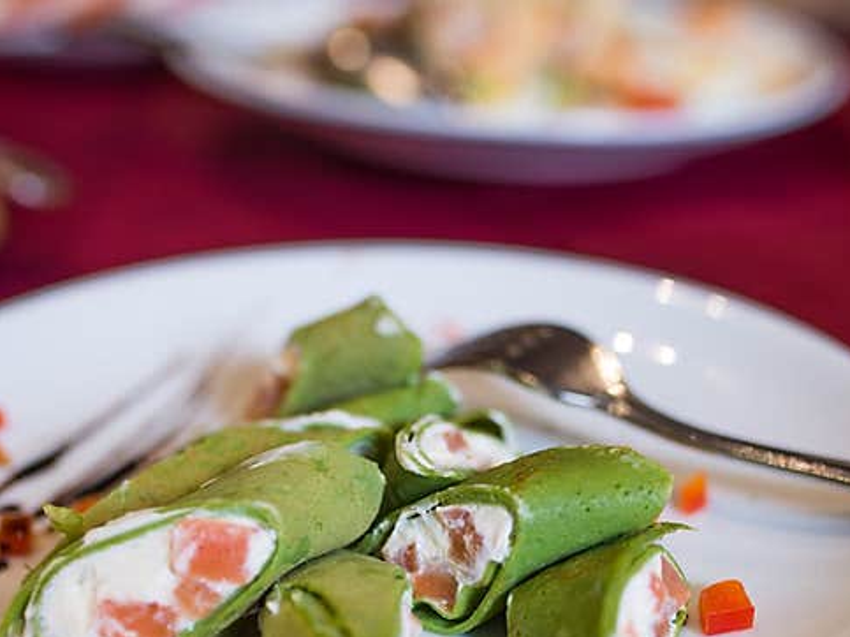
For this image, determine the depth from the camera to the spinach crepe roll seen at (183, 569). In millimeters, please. 404 millimeters
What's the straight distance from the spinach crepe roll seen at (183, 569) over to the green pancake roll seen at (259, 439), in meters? 0.053 meters
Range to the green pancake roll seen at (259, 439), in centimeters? 44.8 centimeters
